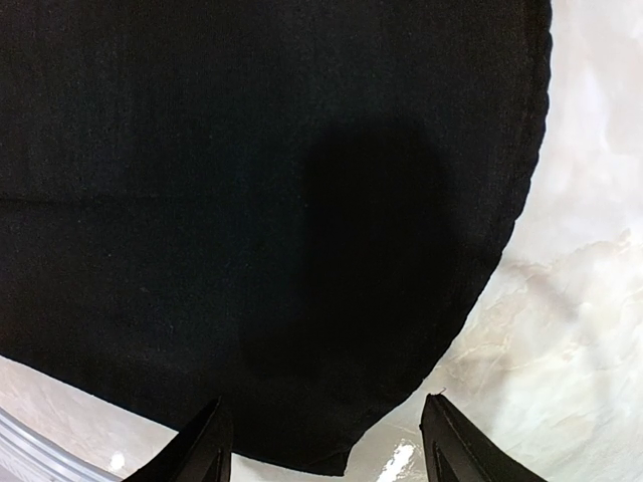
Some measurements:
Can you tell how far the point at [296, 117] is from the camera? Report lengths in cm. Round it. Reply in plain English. The camera is 9 centimetres from the point at [296, 117].
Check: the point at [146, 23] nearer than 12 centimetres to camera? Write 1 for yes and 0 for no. 1
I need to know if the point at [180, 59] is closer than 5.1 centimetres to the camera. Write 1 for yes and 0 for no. 0
